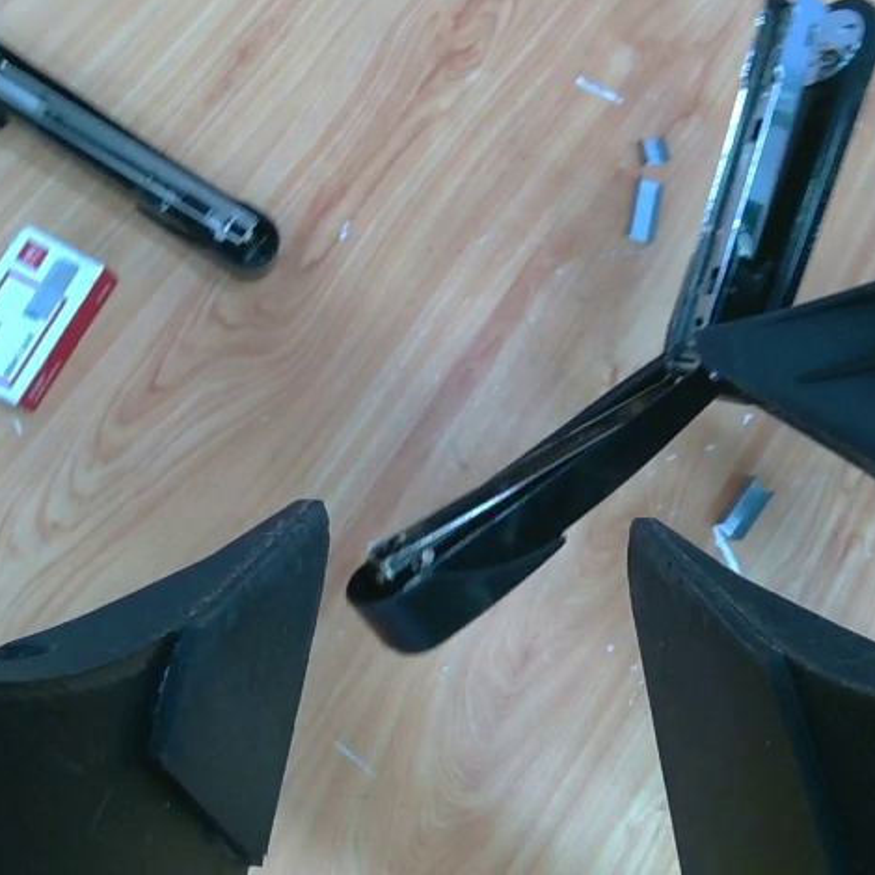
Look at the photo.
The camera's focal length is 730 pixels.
- the small red-and-white rectangular box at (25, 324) left-right offset relative to the gripper (inches): left 7.4
- TCP to the small red-and-white rectangular box along tool axis (inches): 5.5
